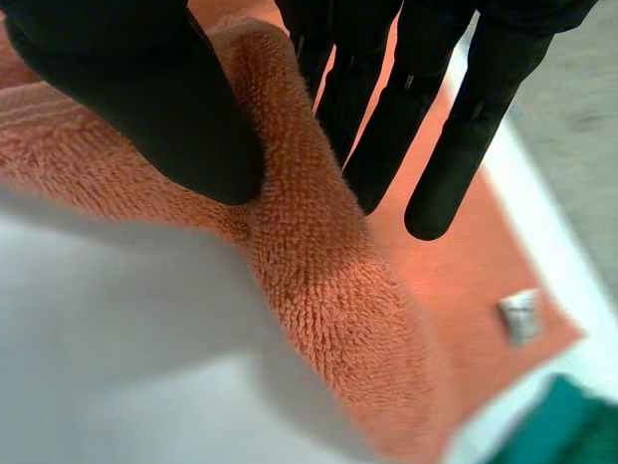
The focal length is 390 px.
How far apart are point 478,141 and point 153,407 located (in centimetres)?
12.9

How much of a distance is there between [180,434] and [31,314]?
0.054 metres

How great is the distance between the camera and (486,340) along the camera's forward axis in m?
0.243

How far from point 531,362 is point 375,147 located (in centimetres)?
21.5

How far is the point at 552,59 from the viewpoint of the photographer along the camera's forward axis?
482 mm

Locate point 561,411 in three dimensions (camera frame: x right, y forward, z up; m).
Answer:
(0.151, 0.234, -0.108)

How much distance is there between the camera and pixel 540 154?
0.500 metres

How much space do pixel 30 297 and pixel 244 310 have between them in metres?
0.066

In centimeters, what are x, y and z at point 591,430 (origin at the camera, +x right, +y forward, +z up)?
(15.6, 21.7, -11.0)

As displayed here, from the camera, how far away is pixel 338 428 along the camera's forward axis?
0.148m

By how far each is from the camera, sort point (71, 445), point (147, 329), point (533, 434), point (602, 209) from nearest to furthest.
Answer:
point (71, 445) → point (147, 329) → point (533, 434) → point (602, 209)

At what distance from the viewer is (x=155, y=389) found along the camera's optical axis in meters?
0.116

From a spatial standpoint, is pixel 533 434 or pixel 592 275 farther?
pixel 592 275

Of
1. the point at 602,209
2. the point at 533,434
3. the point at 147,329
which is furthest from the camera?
the point at 602,209

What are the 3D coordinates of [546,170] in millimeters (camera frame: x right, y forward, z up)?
(303, 497, 78)

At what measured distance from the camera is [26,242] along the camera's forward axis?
0.111 metres

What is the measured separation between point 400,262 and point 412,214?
0.092m

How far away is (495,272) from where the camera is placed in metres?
0.283

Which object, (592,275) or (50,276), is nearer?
(50,276)

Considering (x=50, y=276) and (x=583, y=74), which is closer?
(x=50, y=276)

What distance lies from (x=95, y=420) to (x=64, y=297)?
3.5cm

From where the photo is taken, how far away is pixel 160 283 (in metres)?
0.131

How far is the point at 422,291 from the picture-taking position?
22.5 centimetres
